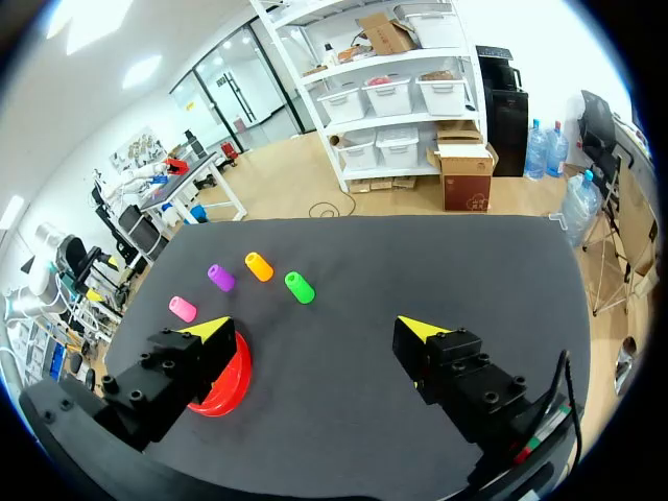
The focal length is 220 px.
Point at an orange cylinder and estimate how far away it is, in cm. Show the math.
Position in the image: (256, 263)
Edges: (248, 255), (269, 278)
Apparent size = sqrt((269 - 248)^2 + (278 - 255)^2) = 31 px
Real size ≈ 6.0 cm
Depth = focal length * real size / apparent size = 220 * 6.0 / 31 = 42.6 cm
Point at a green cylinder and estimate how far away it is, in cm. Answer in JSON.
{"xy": [295, 282], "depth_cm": 32.3}
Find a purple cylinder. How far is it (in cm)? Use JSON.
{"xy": [219, 276], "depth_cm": 40.3}
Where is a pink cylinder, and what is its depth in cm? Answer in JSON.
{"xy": [182, 308], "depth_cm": 38.6}
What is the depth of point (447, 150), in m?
1.12
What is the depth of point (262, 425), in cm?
21.9
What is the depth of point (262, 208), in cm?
222.0
